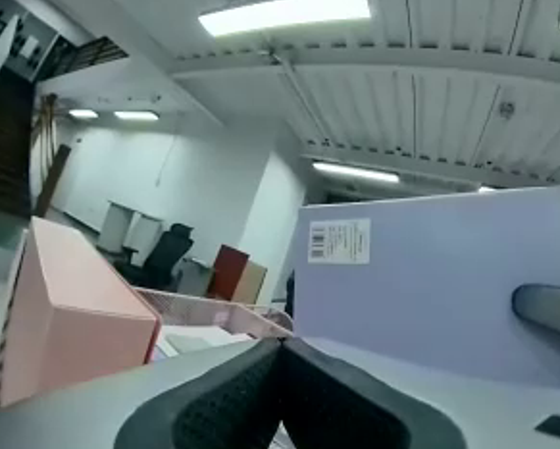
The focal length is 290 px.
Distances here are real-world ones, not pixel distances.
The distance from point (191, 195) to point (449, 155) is 345 centimetres.
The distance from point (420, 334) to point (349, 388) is 16 centimetres.
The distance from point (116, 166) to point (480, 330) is 549 centimetres.
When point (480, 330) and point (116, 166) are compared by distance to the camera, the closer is point (480, 330).
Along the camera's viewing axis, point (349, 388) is 8 centimetres out.
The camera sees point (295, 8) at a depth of 140 centimetres.
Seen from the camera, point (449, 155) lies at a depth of 324 centimetres.
